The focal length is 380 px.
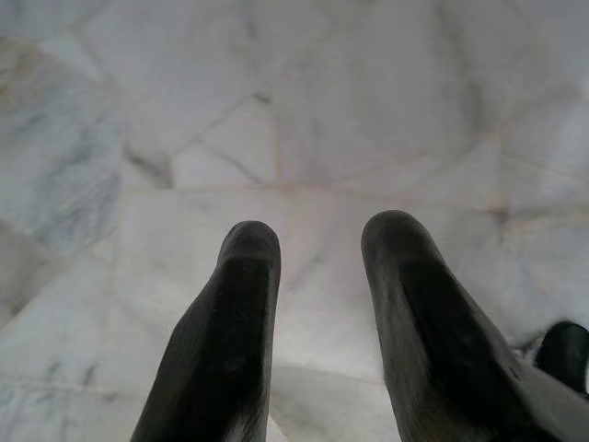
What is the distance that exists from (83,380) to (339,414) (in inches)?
19.35

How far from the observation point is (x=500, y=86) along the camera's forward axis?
0.629m

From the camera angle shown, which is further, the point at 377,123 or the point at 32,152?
the point at 32,152

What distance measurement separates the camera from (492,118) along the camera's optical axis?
0.629m

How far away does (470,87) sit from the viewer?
2.074ft

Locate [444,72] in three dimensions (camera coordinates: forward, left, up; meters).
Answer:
(0.636, -0.251, 0.251)

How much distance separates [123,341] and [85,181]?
318mm

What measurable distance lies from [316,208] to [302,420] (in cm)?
37.5

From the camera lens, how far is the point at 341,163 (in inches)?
25.77

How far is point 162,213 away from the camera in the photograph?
694 millimetres

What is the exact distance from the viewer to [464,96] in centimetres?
63.3

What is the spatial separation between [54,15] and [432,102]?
0.855 meters

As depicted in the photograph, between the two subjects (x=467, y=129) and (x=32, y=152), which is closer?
(x=467, y=129)

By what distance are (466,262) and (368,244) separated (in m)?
0.600

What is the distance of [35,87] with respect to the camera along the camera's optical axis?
0.834 m

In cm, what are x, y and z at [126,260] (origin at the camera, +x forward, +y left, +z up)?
(70.4, 32.3, -7.7)

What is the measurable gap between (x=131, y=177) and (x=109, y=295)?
0.749ft

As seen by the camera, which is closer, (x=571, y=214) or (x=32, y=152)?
(x=571, y=214)

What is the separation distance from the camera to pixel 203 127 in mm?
691

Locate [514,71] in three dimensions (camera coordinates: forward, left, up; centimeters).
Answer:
(62.7, -36.5, 24.9)

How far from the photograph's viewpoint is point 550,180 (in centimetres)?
62.0
